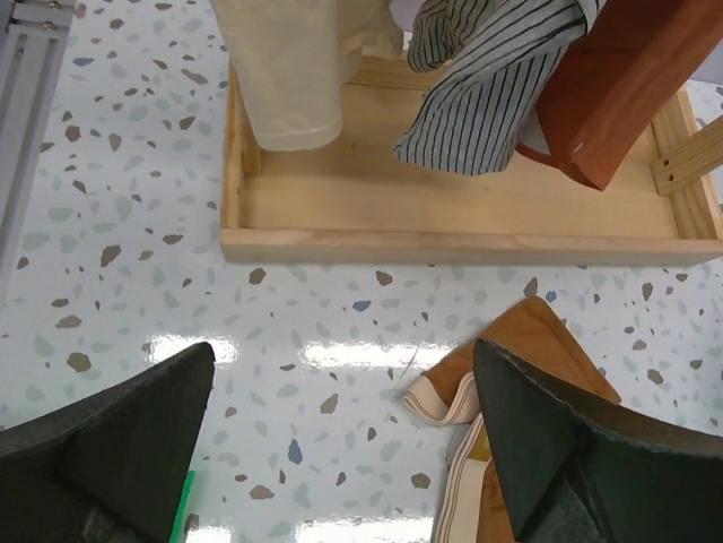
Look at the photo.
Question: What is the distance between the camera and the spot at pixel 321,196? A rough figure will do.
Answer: 47 cm

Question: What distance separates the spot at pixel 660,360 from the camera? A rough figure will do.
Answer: 51 cm

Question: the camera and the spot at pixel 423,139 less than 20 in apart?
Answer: yes

